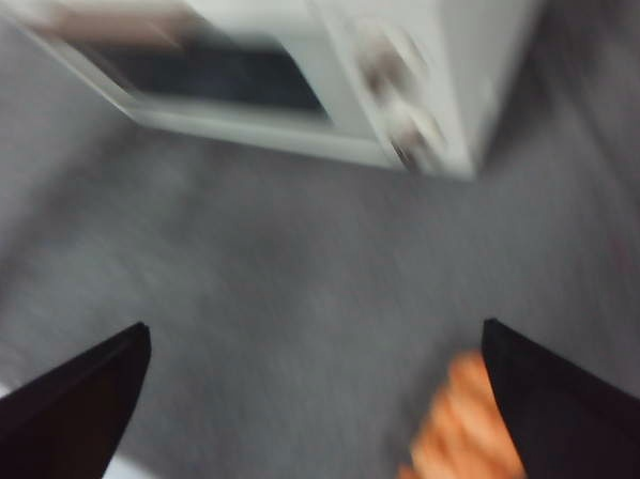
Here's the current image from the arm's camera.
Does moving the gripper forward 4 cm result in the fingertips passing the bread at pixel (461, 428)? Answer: No.
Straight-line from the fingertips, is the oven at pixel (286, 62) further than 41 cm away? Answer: No.
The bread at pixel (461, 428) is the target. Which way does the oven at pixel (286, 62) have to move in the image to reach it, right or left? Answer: Right.
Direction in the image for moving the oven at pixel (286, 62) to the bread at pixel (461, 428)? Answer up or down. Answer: Down.
